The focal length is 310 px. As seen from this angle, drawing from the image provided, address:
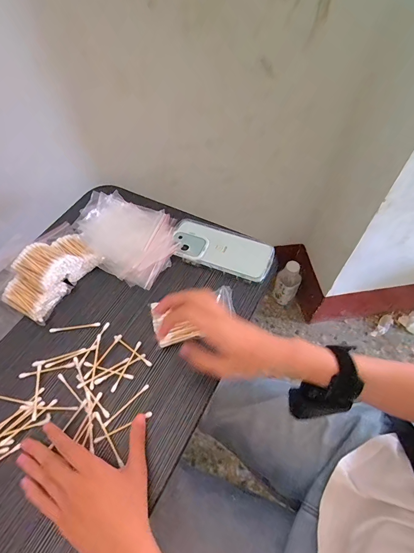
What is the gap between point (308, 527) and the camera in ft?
1.247

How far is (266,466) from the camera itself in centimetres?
48.6

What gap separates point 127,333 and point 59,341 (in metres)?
0.102

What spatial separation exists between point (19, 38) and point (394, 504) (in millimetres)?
824

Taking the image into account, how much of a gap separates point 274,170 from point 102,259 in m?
0.478

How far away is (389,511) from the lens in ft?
1.077

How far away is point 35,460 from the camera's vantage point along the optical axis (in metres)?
0.337

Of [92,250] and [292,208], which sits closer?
[92,250]

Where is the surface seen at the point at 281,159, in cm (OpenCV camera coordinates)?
(17.2, -27.2, 71.6)

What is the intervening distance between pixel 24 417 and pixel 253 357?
11.25 inches

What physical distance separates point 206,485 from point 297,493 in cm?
13.4

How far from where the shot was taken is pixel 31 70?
0.535 meters

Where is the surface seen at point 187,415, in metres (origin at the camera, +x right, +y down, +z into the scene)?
(-0.023, 0.166, 0.370)

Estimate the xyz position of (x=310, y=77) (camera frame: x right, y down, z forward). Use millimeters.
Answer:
(183, -349, 545)

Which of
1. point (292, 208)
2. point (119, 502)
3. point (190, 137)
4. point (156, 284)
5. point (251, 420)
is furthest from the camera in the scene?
point (292, 208)

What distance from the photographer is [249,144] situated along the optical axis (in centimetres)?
67.5

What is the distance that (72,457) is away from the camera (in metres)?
0.322

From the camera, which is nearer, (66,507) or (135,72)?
(66,507)

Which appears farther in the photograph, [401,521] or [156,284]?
[156,284]

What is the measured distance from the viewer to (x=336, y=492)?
366 mm

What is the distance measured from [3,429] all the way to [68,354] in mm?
106

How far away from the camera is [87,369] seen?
40.0 centimetres

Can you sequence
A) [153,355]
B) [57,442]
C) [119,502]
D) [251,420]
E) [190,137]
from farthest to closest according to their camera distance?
1. [190,137]
2. [251,420]
3. [153,355]
4. [57,442]
5. [119,502]
